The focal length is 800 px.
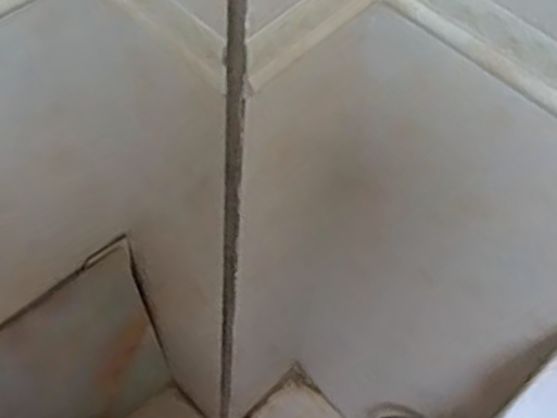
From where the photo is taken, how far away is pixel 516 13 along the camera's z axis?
0.68 meters

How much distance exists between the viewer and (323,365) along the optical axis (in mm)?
1156

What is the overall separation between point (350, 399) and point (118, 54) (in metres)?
0.60

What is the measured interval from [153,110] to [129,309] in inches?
15.98

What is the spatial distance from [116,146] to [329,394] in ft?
1.60

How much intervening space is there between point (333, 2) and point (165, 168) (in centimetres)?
40.5

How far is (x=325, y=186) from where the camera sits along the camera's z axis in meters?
0.99

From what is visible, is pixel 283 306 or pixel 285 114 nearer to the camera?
pixel 285 114

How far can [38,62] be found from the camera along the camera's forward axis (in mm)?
819

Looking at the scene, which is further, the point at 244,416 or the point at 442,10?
the point at 244,416

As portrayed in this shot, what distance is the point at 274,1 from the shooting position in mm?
642

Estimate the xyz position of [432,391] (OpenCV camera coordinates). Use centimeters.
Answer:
(20.1, 23.9, 108.9)

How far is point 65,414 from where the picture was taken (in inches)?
50.53

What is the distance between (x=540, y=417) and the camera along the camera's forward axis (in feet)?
2.40

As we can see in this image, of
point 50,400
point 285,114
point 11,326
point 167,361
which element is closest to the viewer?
point 285,114

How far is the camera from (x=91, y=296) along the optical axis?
1163mm

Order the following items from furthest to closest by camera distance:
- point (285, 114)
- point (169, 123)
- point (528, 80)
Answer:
point (169, 123) → point (285, 114) → point (528, 80)

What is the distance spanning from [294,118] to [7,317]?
1.618ft

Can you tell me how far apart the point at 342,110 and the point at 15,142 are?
0.37 m

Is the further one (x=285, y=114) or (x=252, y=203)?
(x=252, y=203)

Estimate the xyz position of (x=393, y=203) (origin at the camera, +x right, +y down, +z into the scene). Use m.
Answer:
(0.135, -0.007, 0.966)

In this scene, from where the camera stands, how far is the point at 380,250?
3.344ft

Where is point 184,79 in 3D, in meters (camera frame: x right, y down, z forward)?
(-0.114, -0.155, 0.947)
